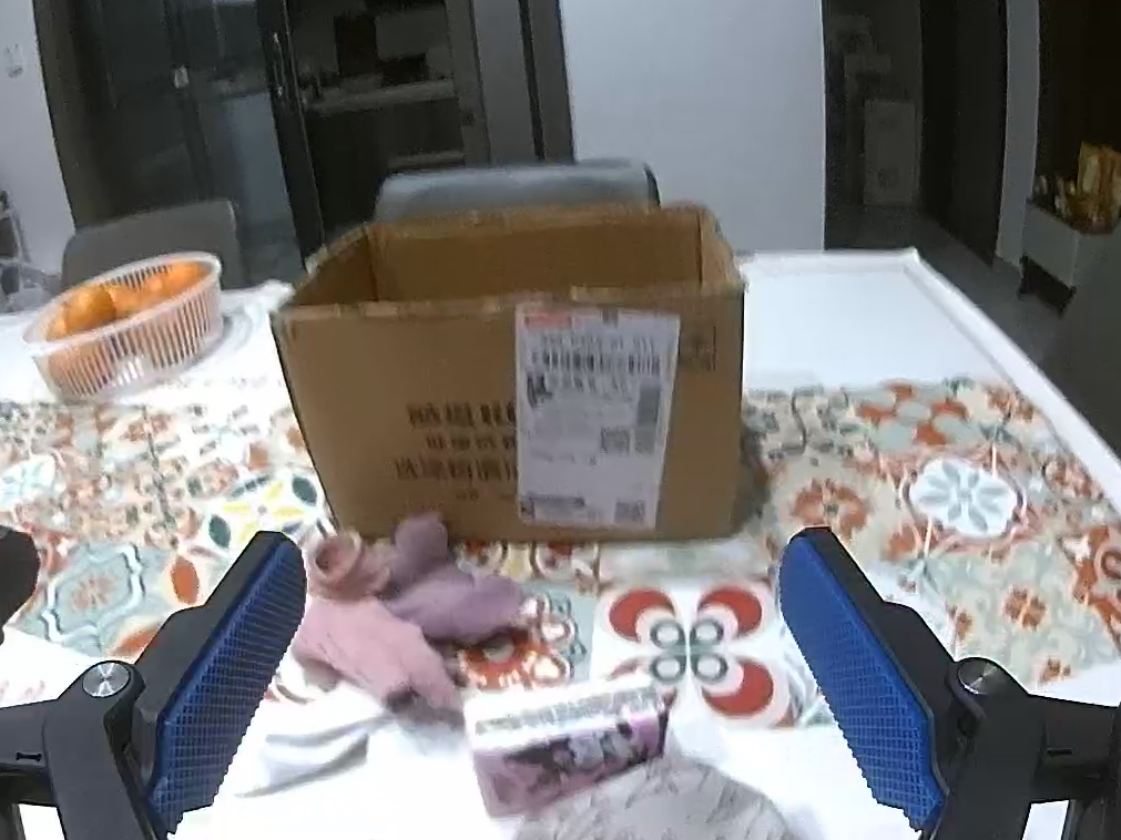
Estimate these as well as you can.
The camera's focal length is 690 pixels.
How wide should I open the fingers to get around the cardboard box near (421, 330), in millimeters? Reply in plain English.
The cardboard box near (421, 330): about 228 millimetres.
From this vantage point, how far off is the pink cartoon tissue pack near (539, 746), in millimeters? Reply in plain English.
It's 207 millimetres away.
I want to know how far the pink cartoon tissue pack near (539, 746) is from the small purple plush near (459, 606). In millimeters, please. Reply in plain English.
Roughly 107 millimetres in a straight line.
